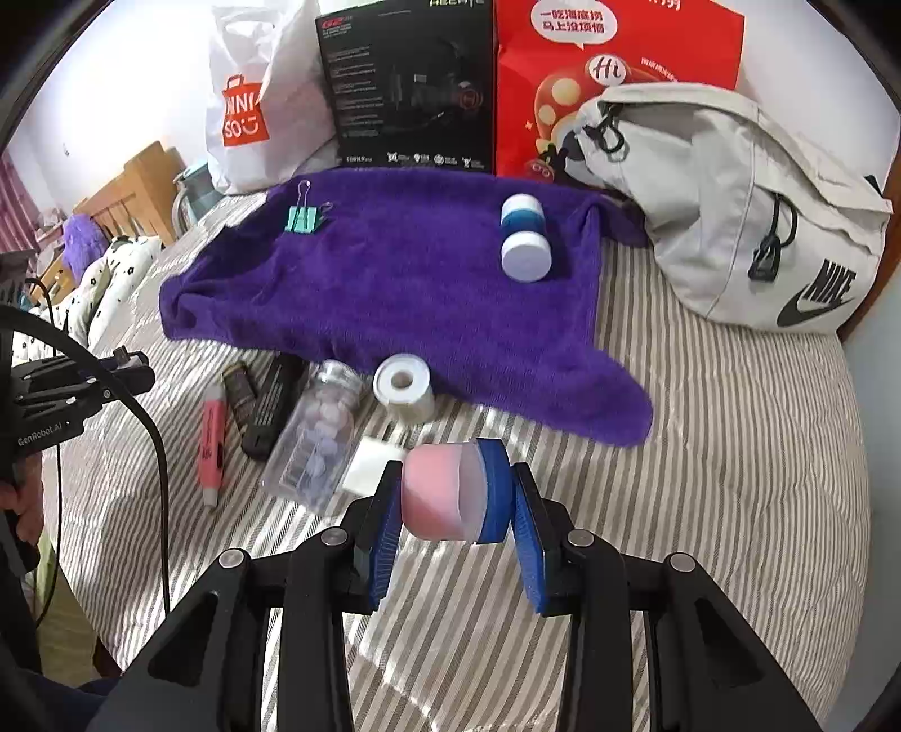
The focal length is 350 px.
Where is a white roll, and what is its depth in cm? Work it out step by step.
Location: (401, 384)
Edge pixels: (397, 354), (408, 423)
Size in the image = sqrt((408 - 397)**2 + (423 - 354)**2) = 70 px
True size ~ 3.8 cm
Distance from the camera = focal length * true size / size in the image = 350 * 3.8 / 70 = 19.0 cm
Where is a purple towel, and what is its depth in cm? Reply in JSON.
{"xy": [401, 270], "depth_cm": 25.8}
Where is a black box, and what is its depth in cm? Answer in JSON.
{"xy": [436, 117], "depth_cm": 30.0}
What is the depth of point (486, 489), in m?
0.100
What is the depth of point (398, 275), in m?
0.255
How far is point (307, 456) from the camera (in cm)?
15.5
